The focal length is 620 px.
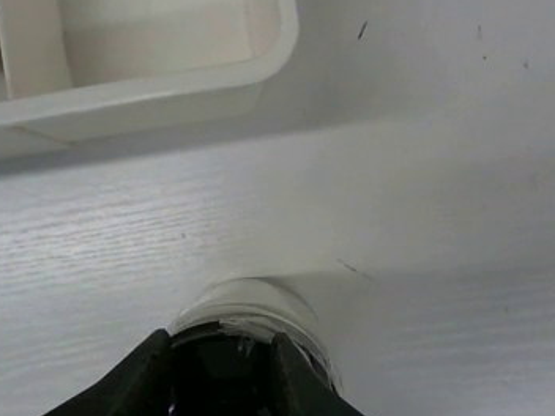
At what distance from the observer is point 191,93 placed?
17.1 centimetres

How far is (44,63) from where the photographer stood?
229 mm

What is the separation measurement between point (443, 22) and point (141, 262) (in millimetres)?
158

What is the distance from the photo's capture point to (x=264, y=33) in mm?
194

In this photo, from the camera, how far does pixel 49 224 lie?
10.28 inches

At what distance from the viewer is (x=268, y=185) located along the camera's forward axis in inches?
10.25

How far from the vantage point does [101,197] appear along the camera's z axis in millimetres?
261

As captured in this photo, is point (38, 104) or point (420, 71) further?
point (420, 71)

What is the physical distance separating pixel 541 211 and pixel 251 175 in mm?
120

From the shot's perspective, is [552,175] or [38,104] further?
[552,175]

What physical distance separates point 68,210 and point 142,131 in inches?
1.82

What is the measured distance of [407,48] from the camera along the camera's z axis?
0.261 m

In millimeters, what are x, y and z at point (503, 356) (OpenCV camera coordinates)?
(94, 62, 257)

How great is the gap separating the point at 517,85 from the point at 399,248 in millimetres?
80

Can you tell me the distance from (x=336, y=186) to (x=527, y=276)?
0.087 meters

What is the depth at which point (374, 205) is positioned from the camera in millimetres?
259

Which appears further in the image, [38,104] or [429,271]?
[429,271]

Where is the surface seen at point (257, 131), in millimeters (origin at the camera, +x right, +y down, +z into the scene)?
(-8, -31, 261)

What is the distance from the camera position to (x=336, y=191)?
260 millimetres

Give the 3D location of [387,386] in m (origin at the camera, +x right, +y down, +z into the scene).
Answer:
(0.046, 0.075, 0.257)

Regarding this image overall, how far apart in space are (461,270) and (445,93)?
72 millimetres
